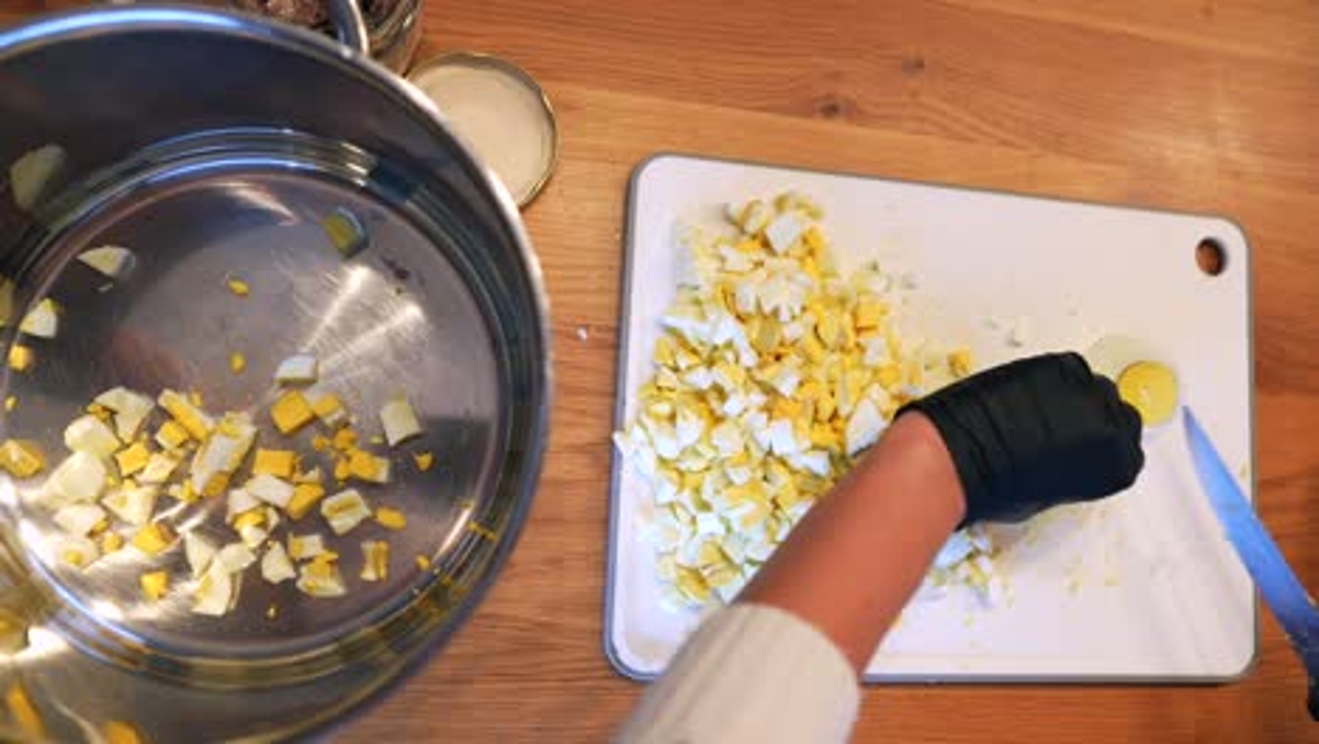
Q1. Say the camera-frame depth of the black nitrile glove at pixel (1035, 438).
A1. about 28.0 in

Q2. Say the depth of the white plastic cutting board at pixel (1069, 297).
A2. about 31.0 in

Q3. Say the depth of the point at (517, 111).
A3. about 28.5 in

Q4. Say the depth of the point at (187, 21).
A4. about 23.5 in

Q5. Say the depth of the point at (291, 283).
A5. about 27.4 in

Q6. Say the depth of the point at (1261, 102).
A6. about 32.9 in

